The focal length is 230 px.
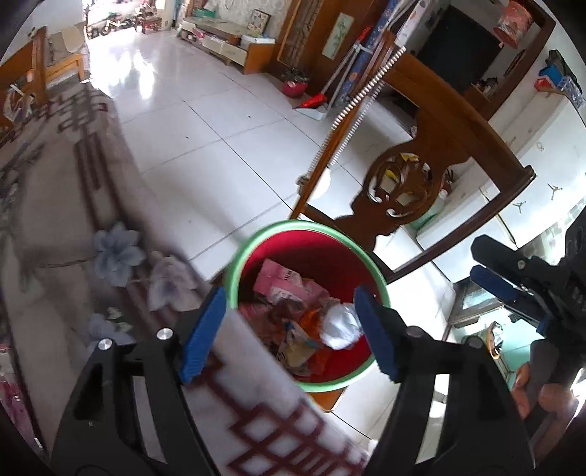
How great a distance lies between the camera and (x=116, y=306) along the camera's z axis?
0.144m

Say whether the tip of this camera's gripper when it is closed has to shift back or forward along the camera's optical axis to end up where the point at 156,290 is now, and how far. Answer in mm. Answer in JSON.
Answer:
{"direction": "forward", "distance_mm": 35}

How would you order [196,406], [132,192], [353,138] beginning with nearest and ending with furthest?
[196,406], [132,192], [353,138]

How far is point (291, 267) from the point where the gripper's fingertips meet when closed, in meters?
0.294

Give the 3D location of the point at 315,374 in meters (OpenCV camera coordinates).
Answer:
(0.035, 0.212, 0.281)

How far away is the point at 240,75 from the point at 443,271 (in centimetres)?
252.7

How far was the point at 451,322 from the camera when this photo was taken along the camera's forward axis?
118.2 centimetres

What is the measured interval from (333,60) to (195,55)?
1.699 metres

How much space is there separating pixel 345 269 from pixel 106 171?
1.291 feet

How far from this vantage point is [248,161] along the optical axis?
1291 mm

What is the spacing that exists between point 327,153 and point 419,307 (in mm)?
1200

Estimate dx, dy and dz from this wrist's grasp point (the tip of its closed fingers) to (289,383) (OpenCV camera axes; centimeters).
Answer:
(-0.1, 10.7, 4.3)

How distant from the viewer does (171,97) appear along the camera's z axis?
1.425 m

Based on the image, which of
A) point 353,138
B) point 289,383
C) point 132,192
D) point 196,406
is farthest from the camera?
point 353,138

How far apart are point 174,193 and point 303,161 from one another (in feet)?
2.713

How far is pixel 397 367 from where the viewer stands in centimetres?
5.9

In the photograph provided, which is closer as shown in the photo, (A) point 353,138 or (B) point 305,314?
(B) point 305,314

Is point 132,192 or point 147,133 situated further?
point 147,133

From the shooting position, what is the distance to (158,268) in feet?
0.573

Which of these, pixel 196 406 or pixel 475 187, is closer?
pixel 196 406

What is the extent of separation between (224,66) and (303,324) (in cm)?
260.0

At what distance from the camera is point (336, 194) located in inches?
54.49

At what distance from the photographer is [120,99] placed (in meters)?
1.268

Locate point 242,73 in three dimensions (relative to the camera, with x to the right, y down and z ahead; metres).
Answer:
(-0.505, -1.623, 1.894)

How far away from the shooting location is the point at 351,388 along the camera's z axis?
0.833m

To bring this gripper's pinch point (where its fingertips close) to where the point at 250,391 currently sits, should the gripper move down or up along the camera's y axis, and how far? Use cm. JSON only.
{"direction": "down", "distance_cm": 9.8}

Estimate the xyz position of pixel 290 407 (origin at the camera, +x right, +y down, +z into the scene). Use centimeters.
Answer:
(0.0, 15.2, 15.0)
